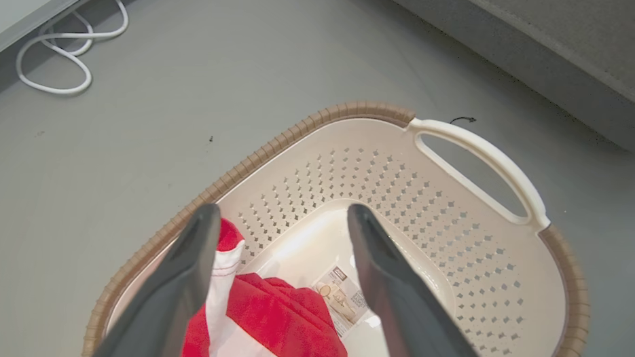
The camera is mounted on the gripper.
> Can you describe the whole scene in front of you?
A cream plastic basket with a tan rim sits on a grey floor, holding some red and white fabric and a small printed label. Two dark gripper fingers reach over the basket from the bottom of the view. A looped white cable lies on the floor at the upper left.
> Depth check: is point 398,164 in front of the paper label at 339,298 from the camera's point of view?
Yes.
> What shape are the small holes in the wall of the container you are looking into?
Small and roughly oval
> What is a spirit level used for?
A spirit level is used to check whether a surface is perfectly horizontal or vertical.
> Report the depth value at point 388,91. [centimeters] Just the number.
46.0
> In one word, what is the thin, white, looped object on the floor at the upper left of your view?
Cable
